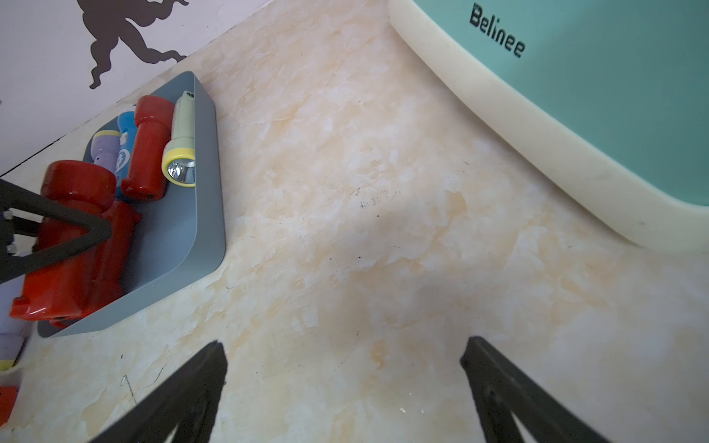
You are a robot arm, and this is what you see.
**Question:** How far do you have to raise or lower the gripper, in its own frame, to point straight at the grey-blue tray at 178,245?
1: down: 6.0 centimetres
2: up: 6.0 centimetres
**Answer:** 1

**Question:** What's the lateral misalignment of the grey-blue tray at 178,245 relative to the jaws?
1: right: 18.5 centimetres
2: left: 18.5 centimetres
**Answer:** 2

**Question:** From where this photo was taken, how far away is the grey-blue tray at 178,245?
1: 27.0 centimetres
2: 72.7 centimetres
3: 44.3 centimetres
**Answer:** 1

